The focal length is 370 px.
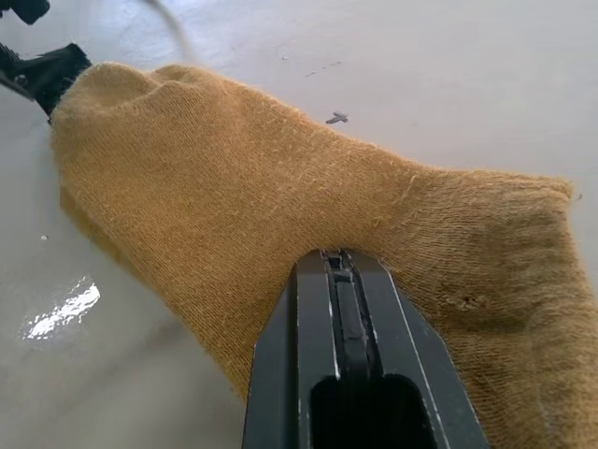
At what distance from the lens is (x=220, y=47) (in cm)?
19.9

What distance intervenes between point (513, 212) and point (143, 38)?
0.219m

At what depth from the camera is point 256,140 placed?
0.396 ft

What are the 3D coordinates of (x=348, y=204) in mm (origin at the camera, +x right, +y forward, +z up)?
(15, 102, 5)

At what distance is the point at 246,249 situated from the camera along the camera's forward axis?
0.102 m

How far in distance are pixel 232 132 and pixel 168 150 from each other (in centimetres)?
2.2

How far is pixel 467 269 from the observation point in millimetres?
83

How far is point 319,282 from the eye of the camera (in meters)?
0.074

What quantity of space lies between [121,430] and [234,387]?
33 mm

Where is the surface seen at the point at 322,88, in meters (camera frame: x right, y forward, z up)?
(0.013, 0.165, 0.061)

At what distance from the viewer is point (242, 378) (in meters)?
0.087

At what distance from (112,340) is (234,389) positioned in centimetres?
4.3

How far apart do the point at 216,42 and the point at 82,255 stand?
5.43 inches

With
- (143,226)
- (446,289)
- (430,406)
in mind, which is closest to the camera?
(430,406)

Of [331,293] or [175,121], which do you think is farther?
[175,121]

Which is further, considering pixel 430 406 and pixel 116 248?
pixel 116 248

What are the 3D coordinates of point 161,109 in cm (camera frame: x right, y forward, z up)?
(-4.7, 12.9, 4.0)

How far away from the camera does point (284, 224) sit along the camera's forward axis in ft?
0.337

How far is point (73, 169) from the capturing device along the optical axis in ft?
0.415

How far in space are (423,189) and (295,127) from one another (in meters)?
0.047

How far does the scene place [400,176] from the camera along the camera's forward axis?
103 millimetres

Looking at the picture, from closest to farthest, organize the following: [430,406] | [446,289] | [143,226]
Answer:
1. [430,406]
2. [446,289]
3. [143,226]
